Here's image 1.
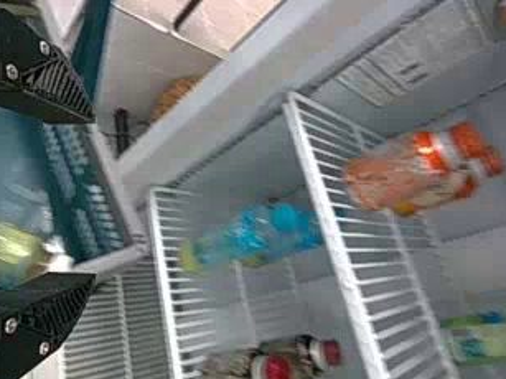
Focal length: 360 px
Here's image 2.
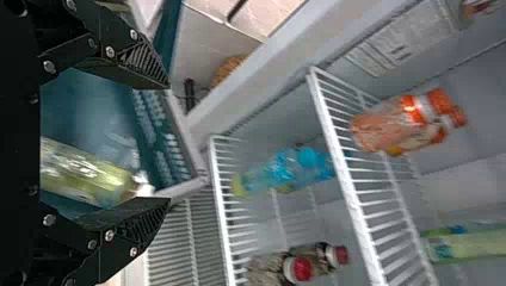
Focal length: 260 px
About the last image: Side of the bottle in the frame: right.
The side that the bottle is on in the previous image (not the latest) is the right.
